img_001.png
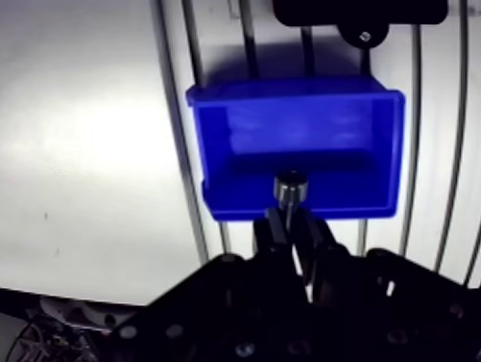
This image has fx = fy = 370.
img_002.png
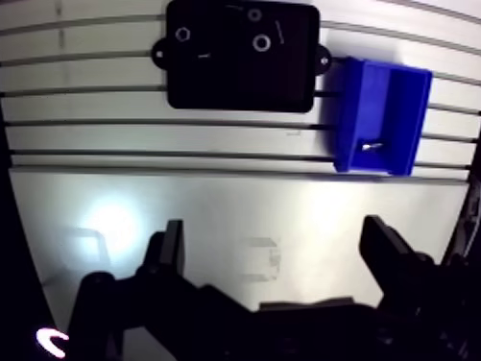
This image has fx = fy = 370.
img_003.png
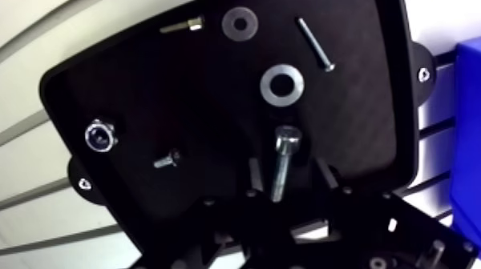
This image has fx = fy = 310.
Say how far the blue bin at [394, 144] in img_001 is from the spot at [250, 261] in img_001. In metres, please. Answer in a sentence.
The direct distance between the blue bin at [394, 144] in img_001 and the spot at [250, 261] in img_001 works out to 0.177 metres.
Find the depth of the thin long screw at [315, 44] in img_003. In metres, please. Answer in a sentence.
The thin long screw at [315, 44] in img_003 has a depth from the camera of 0.150 metres.
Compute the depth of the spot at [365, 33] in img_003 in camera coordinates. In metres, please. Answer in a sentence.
The camera depth at the spot at [365, 33] in img_003 is 0.152 metres.
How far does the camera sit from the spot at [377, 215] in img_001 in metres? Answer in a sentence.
The range from the camera to the spot at [377, 215] in img_001 is 0.285 metres.
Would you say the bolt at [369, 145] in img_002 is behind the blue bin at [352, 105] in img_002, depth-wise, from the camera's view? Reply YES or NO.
YES
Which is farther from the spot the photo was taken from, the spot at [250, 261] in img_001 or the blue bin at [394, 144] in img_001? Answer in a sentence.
Depth comparison of the spot at [250, 261] in img_001 and the blue bin at [394, 144] in img_001: the farther is the blue bin at [394, 144] in img_001.
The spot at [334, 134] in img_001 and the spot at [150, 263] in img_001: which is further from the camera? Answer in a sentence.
Between the spot at [334, 134] in img_001 and the spot at [150, 263] in img_001, the one lying at greater depth is the spot at [150, 263] in img_001.
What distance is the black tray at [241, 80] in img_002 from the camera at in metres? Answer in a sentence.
Judging by eye, the black tray at [241, 80] in img_002 is 0.490 metres from the camera.
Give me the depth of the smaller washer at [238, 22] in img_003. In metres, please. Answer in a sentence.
The smaller washer at [238, 22] in img_003 appears at a camera distance of 0.146 metres.
